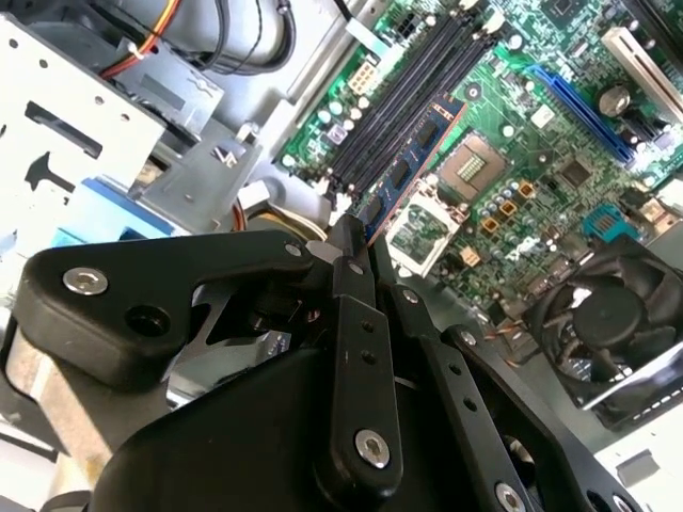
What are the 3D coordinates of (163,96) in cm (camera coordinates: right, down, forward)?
(-10.5, -9.5, 25.0)

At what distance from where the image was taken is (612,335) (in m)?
0.26

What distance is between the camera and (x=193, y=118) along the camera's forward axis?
257 mm

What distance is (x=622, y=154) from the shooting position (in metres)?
0.30

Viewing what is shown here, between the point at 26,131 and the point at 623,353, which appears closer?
the point at 26,131

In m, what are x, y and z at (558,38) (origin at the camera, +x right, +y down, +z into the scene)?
(0.143, -0.142, 0.274)

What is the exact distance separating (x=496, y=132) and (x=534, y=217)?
7.9cm

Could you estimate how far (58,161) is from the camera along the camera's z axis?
0.17 metres

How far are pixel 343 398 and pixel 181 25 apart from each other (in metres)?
0.29

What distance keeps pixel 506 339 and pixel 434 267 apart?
3.24 inches

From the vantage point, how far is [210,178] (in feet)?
0.76

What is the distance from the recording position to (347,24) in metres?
0.28

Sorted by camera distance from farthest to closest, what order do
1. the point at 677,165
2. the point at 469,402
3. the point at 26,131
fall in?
1. the point at 677,165
2. the point at 26,131
3. the point at 469,402

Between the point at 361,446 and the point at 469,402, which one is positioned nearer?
the point at 361,446

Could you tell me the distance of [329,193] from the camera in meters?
0.31

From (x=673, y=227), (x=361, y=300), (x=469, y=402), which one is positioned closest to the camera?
(x=469, y=402)

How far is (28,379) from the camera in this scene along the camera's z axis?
0.230 feet

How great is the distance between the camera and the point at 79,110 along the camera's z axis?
0.509 feet

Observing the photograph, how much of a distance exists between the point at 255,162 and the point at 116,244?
0.735ft

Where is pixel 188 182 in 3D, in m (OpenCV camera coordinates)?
(-0.076, -0.036, 0.212)

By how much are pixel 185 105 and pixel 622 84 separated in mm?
289

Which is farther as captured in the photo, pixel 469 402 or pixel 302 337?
pixel 302 337

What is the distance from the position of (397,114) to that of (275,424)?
0.26 metres
